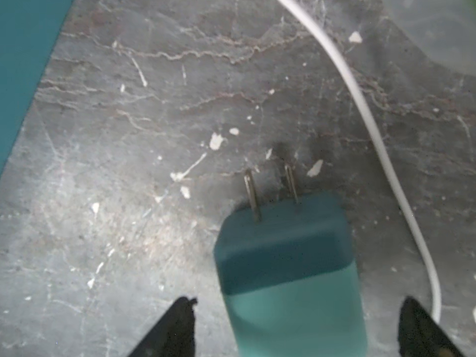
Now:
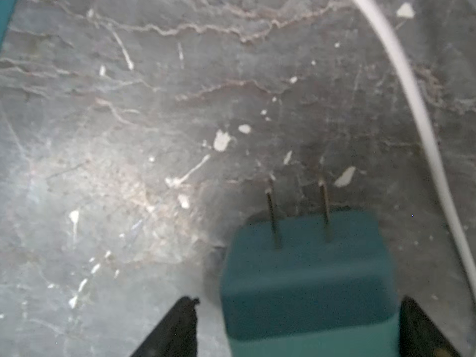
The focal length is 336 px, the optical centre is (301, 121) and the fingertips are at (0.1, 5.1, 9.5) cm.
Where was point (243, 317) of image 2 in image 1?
[234, 274]
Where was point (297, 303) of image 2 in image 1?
[275, 261]
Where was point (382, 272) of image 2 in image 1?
[339, 229]
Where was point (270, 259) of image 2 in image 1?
[253, 229]
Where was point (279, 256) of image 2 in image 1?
[260, 227]
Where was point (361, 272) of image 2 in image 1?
[323, 231]
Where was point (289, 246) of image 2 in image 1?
[268, 219]
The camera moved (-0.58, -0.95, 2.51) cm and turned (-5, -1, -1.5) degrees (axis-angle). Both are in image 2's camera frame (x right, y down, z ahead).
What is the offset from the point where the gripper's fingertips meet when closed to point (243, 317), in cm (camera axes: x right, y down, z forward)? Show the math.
Same point in image 1: (234, 274)
Lens distortion: small
Corrected for the turn = (234, 274) rotated by (5, 1, 1.5) degrees = (239, 238)
Shift in y = 238 - 317 = -79 px
Pixels from centre = 238 - 121 = 117 px
Depth = (focal length * move down - pixels from centre * move ahead) / shift = (336 * (-0.95) - 117 * 2.51) / (-79) = (-319.2 - 293.67) / (-79) = -612.87 / (-79) = 7.8 cm
Right of the camera: about -1.3 cm
Down from the camera: about 4.2 cm
From the fingertips = (right, down, depth) - fingertips = (-1.3, 4.2, 7.8) - (0.1, 5.1, 9.5) = (-1.4, -0.9, -1.7) cm
Between the fingers? maybe
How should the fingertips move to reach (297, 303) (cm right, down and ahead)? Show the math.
Same point in image 1: (275, 261)
Lens distortion: small
Corrected for the turn = (275, 261) rotated by (5, 1, 1.5) degrees = (278, 227)
Shift in y = 227 - 303 = -76 px
Pixels from centre = 227 - 121 = 106 px
Depth = (focal length * move down - pixels from centre * move ahead) / shift = (336 * (-0.95) - 106 * 2.51) / (-76) = (-319.2 - 266.06) / (-76) = -585.26 / (-76) = 7.7 cm
Right of the camera: about -0.1 cm
Down from the camera: about 3.9 cm
From the fingertips = (right, down, depth) - fingertips = (-0.1, 3.9, 7.7) - (0.1, 5.1, 9.5) = (-0.2, -1.2, -1.8) cm
Between the fingers? no
